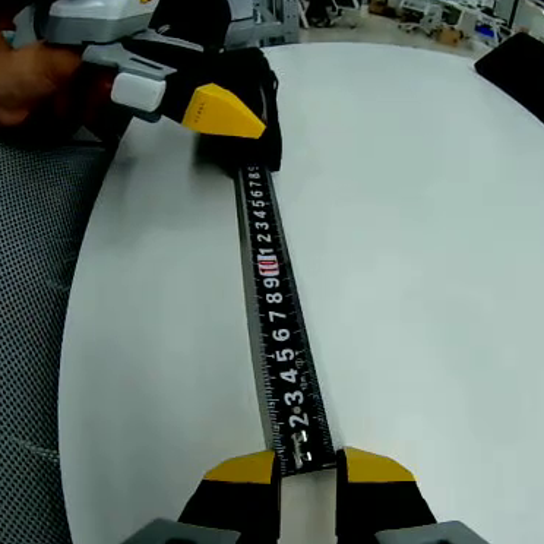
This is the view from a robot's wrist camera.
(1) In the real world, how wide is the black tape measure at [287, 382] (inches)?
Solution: I'd put it at 1 in.
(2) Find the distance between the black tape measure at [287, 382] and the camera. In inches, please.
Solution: Looks like 5 in.
